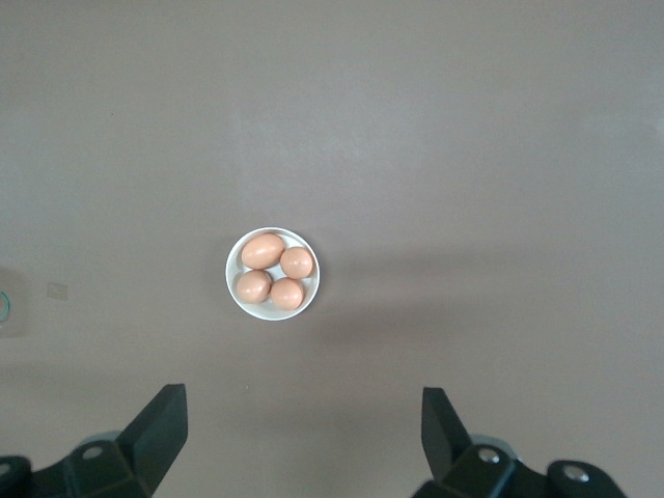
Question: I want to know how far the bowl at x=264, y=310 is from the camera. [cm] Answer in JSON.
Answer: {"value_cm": 51.9}

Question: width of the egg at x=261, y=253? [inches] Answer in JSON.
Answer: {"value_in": 1.6}

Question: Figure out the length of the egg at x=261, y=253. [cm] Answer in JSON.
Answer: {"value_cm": 5.8}

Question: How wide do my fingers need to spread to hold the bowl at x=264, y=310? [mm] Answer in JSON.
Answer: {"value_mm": 119}

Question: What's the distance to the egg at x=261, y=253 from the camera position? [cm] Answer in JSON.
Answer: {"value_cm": 51.0}

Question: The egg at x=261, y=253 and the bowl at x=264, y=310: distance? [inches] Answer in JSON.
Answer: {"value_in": 2.9}

